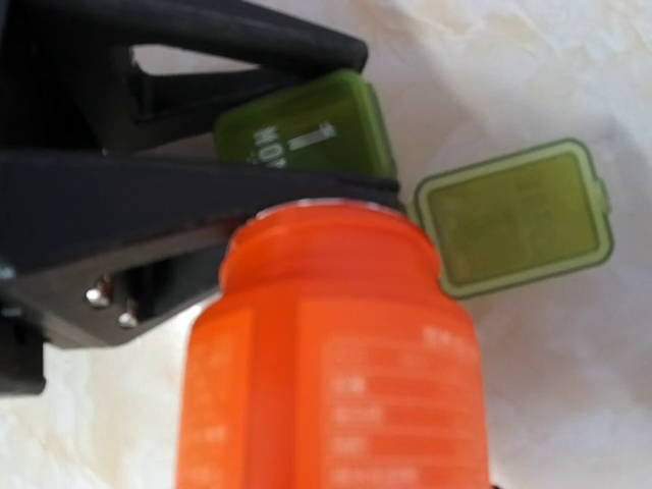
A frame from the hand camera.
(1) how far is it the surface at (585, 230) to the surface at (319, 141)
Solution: around 63 millimeters
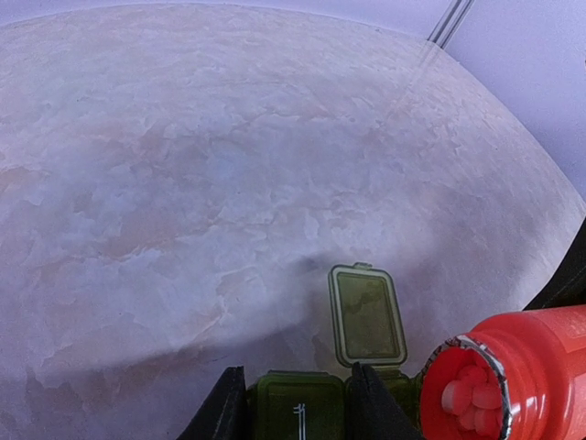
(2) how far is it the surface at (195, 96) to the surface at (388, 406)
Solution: around 190 millimeters
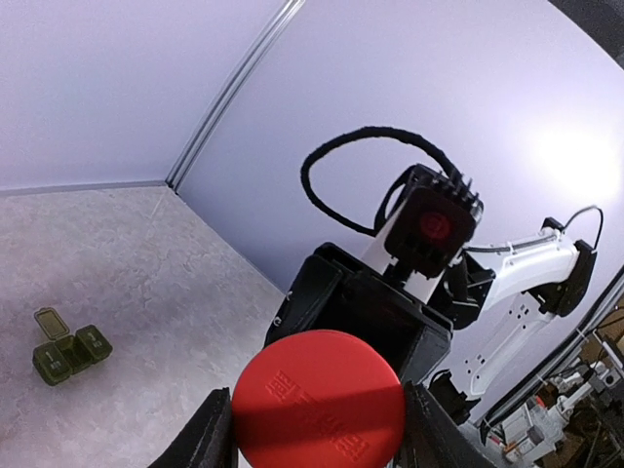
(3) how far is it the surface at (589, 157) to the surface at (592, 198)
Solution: around 91 millimeters
